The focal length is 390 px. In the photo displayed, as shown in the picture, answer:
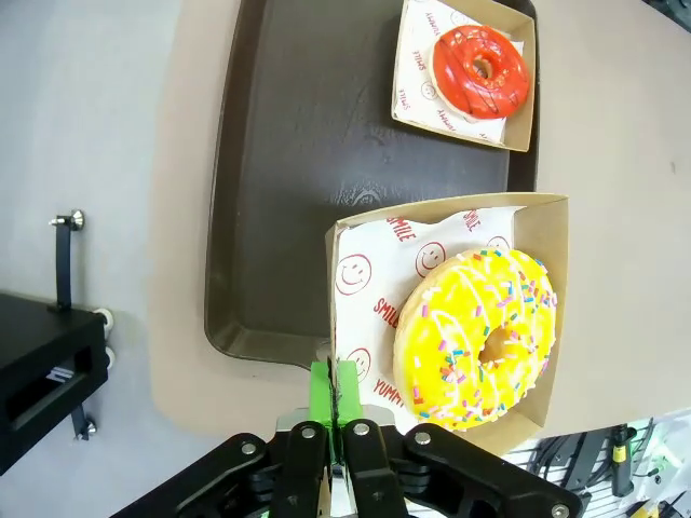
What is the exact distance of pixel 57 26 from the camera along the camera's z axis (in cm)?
99.6

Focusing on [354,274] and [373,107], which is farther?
[373,107]

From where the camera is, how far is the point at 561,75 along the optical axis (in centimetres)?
34.3

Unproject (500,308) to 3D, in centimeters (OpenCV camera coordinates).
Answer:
(6.8, 1.9, 16.1)

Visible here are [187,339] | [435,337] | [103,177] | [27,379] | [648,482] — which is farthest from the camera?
[103,177]

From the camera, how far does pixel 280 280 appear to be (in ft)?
1.15

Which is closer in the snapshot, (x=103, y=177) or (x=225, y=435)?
(x=225, y=435)

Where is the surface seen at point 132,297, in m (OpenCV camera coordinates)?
(-0.718, 0.111, 1.187)

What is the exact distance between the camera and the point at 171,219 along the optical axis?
33.7 centimetres

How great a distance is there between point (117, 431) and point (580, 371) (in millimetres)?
1536

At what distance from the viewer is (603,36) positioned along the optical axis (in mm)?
338

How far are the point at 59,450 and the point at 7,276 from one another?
0.78 metres

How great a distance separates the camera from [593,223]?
36.7cm

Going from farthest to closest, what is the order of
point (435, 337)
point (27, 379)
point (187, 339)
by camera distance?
1. point (27, 379)
2. point (187, 339)
3. point (435, 337)

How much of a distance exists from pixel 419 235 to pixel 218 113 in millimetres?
250

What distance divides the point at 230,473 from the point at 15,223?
5.272 feet

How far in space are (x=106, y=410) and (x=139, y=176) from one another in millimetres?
886

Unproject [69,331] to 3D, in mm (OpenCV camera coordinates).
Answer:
(-794, 195, 924)

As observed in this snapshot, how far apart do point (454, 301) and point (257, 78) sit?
27.8 centimetres

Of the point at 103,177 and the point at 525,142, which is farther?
the point at 103,177

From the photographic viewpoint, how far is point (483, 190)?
0.35 meters

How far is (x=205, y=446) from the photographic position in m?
1.29

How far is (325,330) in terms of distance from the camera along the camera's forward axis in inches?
14.10
